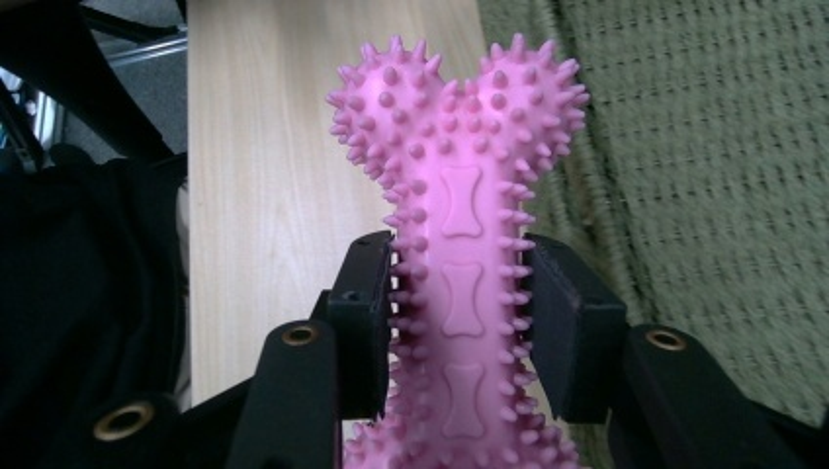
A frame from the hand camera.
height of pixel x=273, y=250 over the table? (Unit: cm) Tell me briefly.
Relative to the table, the height of pixel x=273, y=250 is 0.0 centimetres.
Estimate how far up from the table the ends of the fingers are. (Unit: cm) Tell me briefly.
To bring its tips level with the table, the hand must descend 15.5 centimetres.
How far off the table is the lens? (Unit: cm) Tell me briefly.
The camera is 26.5 centimetres above the table.
